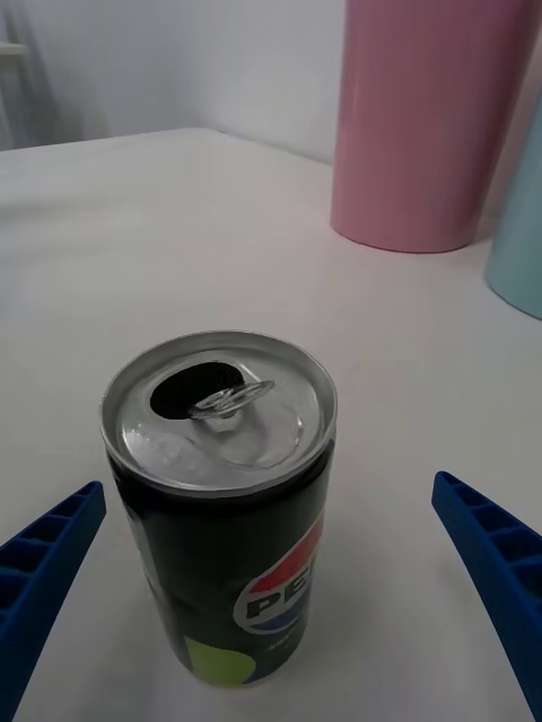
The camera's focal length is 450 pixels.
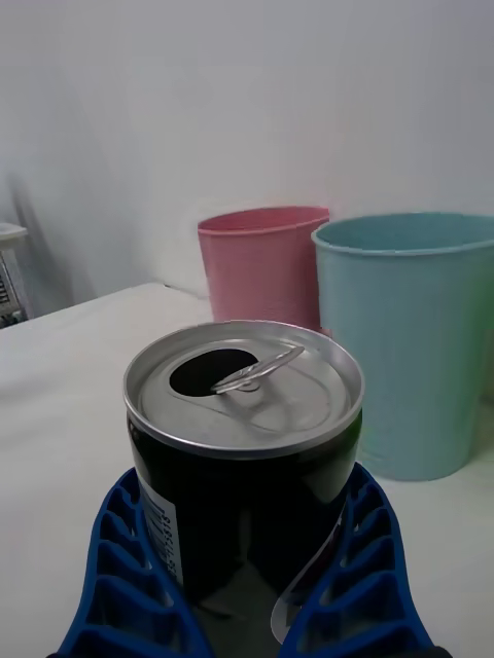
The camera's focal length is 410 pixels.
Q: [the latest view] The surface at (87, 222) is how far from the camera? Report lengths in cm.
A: About 130.1cm
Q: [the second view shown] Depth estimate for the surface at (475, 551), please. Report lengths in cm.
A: About 31.7cm
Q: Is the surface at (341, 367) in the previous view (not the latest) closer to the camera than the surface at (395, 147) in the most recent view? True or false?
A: True
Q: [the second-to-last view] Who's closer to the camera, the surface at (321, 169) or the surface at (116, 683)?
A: The surface at (116, 683)
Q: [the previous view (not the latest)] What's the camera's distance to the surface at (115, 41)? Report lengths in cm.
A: About 104.5cm
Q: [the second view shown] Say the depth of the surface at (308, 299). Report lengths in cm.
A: About 46.0cm
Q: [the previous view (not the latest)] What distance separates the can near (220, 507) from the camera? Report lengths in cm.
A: About 8.3cm
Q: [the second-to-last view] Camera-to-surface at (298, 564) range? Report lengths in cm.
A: About 10.7cm
